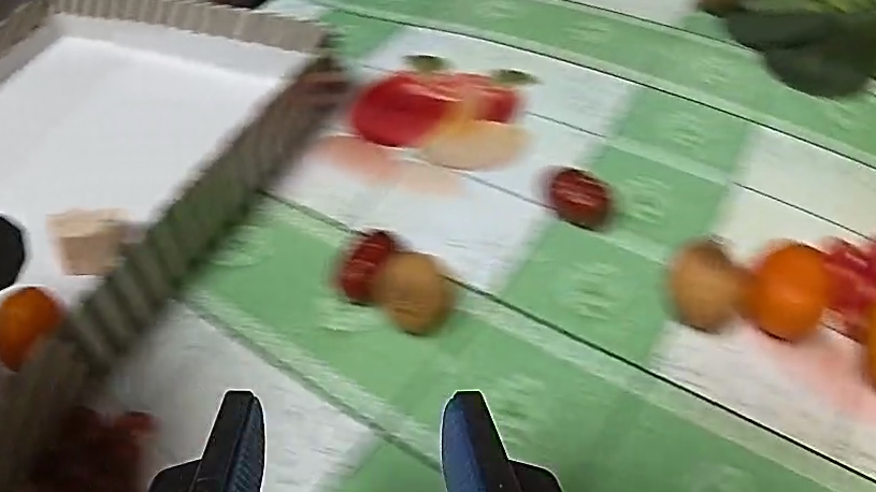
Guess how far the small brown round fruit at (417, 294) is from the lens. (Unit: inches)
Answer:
~8.1 inches.
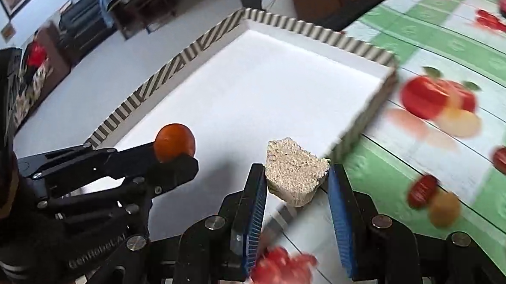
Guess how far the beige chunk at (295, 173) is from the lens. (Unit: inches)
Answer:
~4.5 inches.
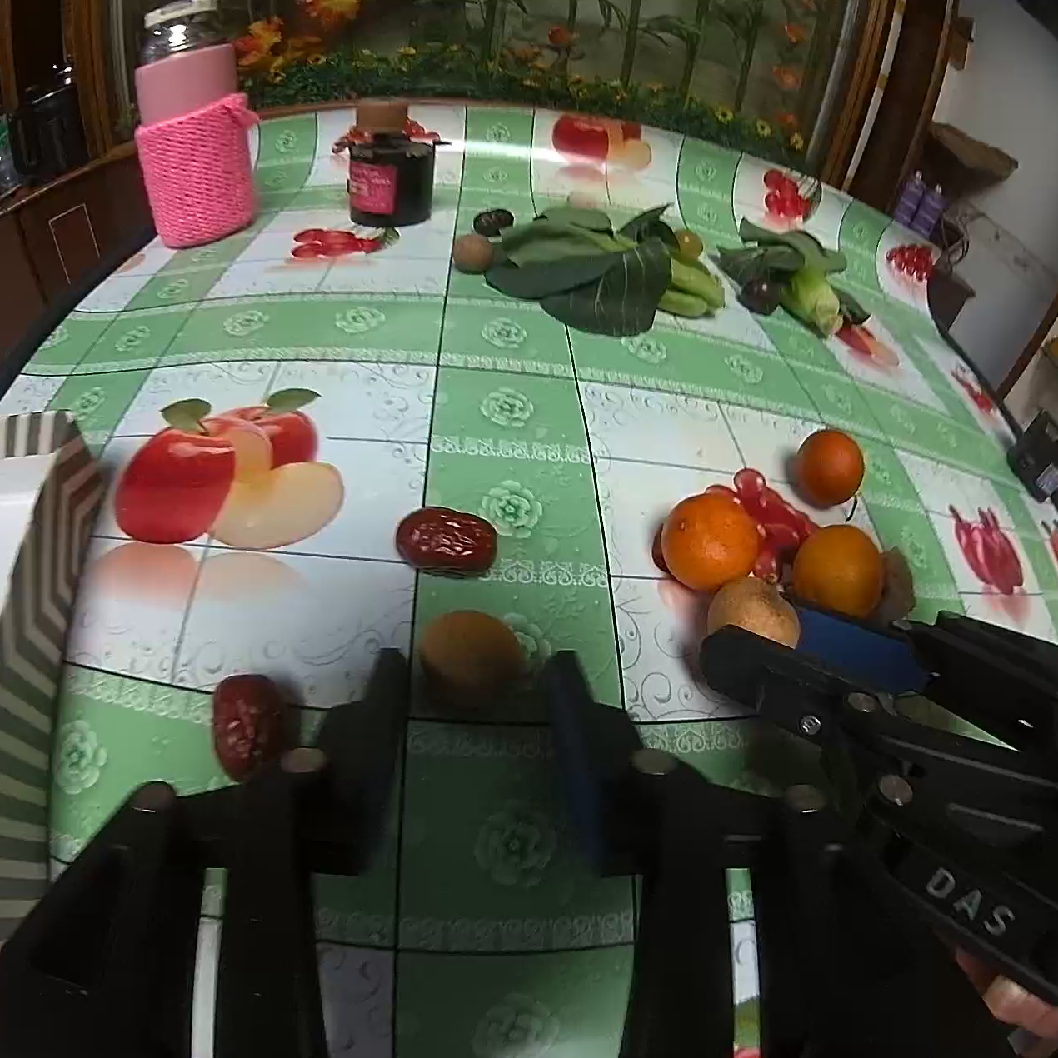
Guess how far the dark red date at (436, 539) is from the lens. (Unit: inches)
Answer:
~5.5 inches.
